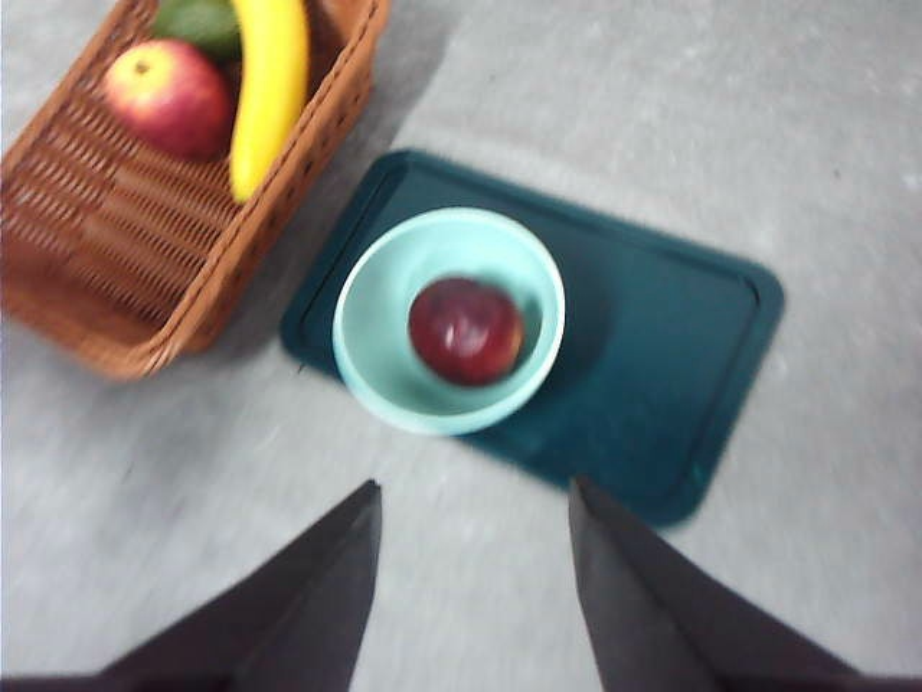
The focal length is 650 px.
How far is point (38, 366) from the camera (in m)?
0.44
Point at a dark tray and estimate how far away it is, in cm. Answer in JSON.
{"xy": [677, 374], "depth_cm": 35.6}
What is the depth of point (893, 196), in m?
0.37
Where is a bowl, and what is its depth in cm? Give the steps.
Position in the image: (376, 338)
Edges: (406, 430), (493, 212)
Apparent size = sqrt((493 - 406)^2 + (430 - 212)^2) = 235 px
Physical size: about 12.2 cm
Distance from the camera = focal length * physical size / apparent size = 650 * 12.2 / 235 = 33.7 cm
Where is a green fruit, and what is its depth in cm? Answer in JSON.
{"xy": [202, 22], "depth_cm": 42.2}
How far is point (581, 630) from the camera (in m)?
0.33
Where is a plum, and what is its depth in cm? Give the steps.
Position in the image: (466, 329)
Edges: (411, 310), (518, 352)
Apparent size = sqrt((518 - 411)^2 + (352 - 310)^2) = 115 px
Physical size: about 6.0 cm
Distance from the camera = focal length * physical size / apparent size = 650 * 6.0 / 115 = 33.9 cm
